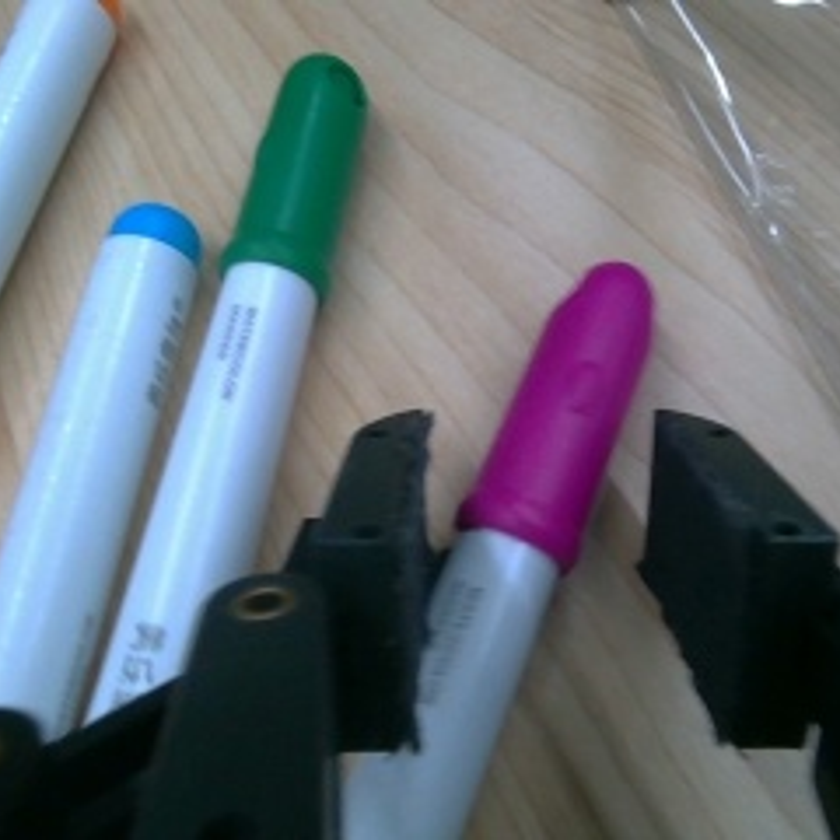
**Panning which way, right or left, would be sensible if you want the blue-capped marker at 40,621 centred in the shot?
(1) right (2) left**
(2) left

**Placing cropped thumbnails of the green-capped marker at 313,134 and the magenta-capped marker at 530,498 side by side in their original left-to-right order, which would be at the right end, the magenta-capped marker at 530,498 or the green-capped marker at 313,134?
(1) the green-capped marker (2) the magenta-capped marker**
(2) the magenta-capped marker

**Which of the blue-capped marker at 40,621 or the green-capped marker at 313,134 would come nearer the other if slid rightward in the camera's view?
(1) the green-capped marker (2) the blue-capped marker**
(2) the blue-capped marker

